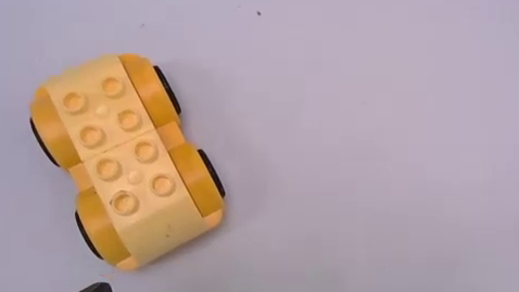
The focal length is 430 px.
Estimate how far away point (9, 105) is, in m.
0.206
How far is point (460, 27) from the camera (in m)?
0.275
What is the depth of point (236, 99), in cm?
23.2
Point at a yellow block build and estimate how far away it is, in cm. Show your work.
Location: (106, 116)
Edges: (76, 67), (173, 248)
Size in the image = √((173 - 76)² + (248 - 67)²) = 205 px
True size ≈ 8.8 cm
Depth = focal length · true size / size in the image = 430 · 8.8 / 205 = 18.5 cm
